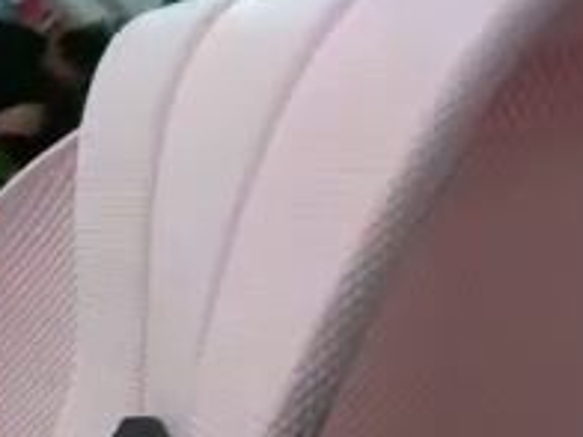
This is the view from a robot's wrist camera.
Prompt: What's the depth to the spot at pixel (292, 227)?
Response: approximately 3.6 inches

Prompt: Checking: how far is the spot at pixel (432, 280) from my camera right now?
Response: approximately 5.6 inches

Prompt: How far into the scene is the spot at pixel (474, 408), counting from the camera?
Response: approximately 5.6 inches

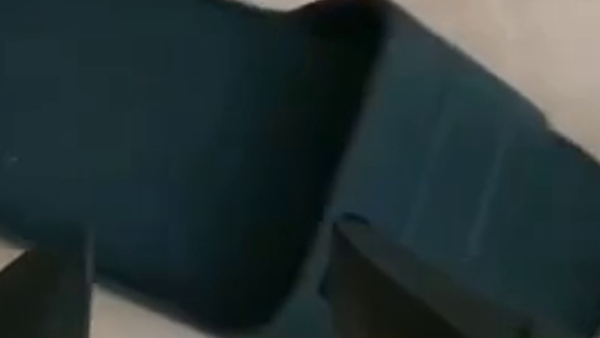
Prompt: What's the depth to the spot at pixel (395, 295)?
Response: approximately 3.4 inches

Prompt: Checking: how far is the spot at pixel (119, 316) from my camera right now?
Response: approximately 8.0 inches

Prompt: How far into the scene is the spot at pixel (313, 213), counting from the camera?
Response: approximately 7.4 inches

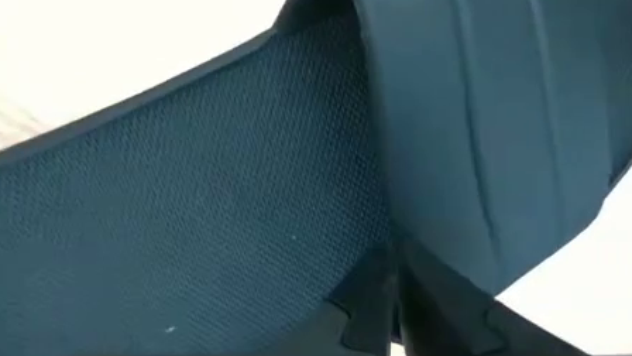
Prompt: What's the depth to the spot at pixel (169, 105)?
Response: approximately 5.1 inches

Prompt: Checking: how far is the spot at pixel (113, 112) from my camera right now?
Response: approximately 5.0 inches

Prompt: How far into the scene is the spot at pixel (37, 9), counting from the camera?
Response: approximately 5.0 inches

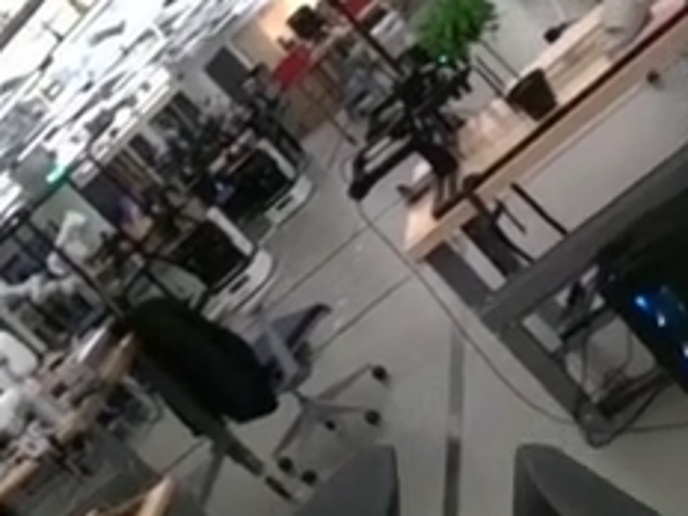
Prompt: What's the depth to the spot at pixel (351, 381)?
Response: approximately 170.6 inches

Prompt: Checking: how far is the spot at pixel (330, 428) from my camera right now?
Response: approximately 163.4 inches

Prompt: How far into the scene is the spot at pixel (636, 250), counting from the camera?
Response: approximately 91.4 inches

